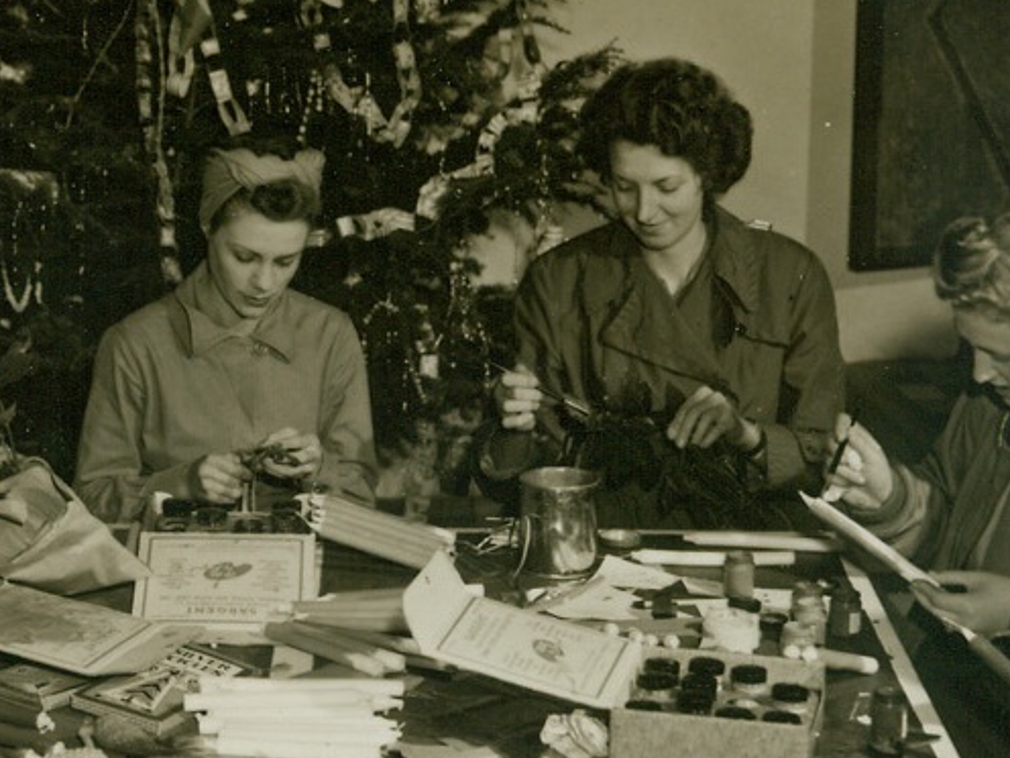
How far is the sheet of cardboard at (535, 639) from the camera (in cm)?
299.4
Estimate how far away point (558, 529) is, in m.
3.492
